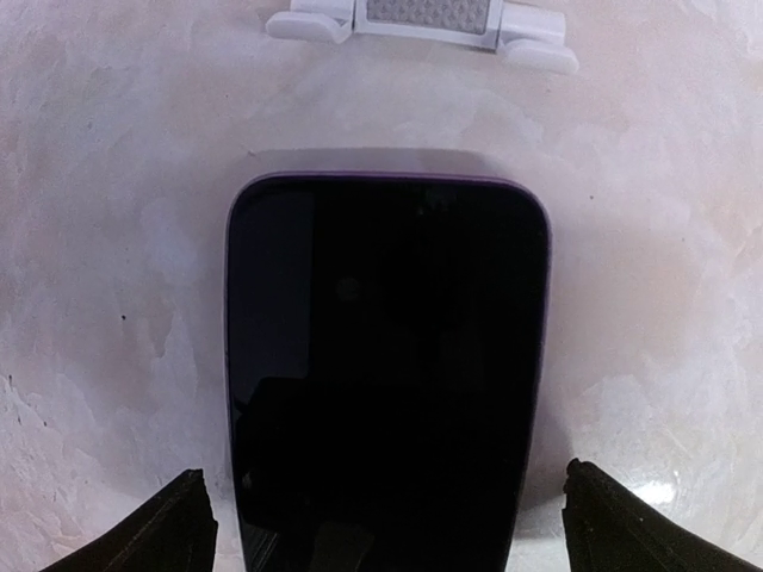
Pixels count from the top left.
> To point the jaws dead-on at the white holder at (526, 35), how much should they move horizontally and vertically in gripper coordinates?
To center the white holder at (526, 35) on the tool axis, the gripper moves 3 cm right and 10 cm up.
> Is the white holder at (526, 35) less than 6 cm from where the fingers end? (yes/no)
No.
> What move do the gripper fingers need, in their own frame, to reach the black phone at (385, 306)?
Shift 0 cm left, 4 cm up and 2 cm forward.
